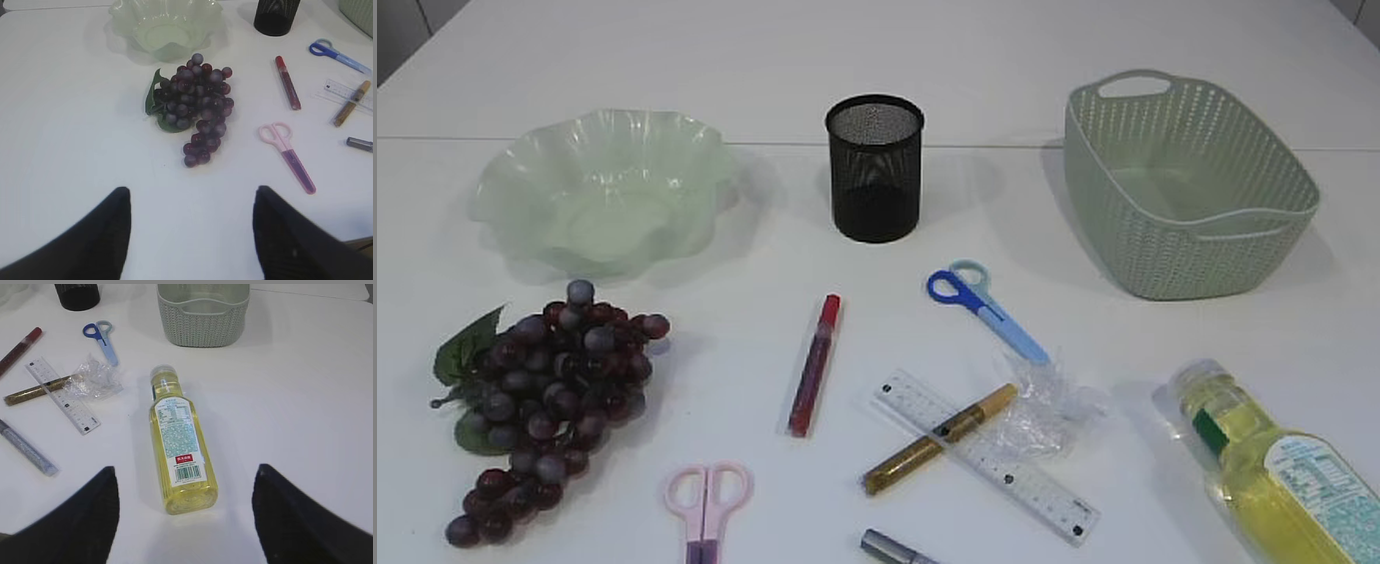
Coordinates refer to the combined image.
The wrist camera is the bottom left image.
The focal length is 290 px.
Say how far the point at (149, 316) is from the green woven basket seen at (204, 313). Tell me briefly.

Roughly 16.3 centimeters in a straight line.

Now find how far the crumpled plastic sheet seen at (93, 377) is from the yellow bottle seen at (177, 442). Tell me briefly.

approx 21.0 centimeters

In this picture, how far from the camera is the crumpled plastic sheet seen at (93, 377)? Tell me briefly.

I'd say 44.9 centimeters.

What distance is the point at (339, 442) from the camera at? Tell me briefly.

About 39.2 centimeters from the camera.

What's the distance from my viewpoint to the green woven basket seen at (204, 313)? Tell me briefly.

44.3 centimeters, roughly.

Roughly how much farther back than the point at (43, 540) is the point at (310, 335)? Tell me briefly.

Roughly 46.7 centimeters farther from the camera.

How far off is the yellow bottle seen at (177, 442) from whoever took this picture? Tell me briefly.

Its depth is about 31.4 centimeters.

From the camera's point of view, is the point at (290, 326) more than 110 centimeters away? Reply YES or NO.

NO.

